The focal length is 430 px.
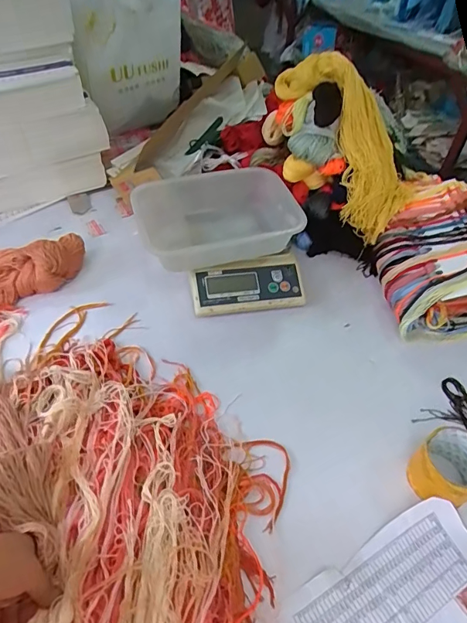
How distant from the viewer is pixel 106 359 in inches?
26.99

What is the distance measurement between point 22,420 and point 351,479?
45.4 cm

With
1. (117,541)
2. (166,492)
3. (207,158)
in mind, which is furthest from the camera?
(207,158)

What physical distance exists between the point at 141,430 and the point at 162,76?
0.93m

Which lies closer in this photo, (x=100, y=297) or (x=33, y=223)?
(x=100, y=297)

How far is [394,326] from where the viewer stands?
78.5 centimetres

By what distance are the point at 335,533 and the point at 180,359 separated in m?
0.35

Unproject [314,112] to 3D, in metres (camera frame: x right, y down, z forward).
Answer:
(0.152, -0.373, 0.814)

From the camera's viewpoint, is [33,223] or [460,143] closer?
[33,223]

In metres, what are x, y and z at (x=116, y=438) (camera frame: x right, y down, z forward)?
(-0.153, 0.166, 0.568)

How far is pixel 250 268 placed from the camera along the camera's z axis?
78.8cm

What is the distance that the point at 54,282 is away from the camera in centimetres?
77.1

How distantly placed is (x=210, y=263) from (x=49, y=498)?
1.409 feet

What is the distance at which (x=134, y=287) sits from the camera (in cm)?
78.0

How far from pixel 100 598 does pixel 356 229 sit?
734mm

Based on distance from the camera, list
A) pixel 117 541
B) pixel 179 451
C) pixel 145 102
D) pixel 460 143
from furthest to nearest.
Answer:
1. pixel 460 143
2. pixel 145 102
3. pixel 179 451
4. pixel 117 541

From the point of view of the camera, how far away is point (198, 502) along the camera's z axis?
0.54m

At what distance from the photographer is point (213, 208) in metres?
0.84

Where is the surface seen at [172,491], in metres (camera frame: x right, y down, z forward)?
(-0.074, 0.218, 0.528)

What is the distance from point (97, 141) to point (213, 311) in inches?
18.23

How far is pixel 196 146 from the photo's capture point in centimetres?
97.2

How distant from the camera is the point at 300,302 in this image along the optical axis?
79.3 centimetres

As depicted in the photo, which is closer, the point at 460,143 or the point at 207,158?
the point at 207,158
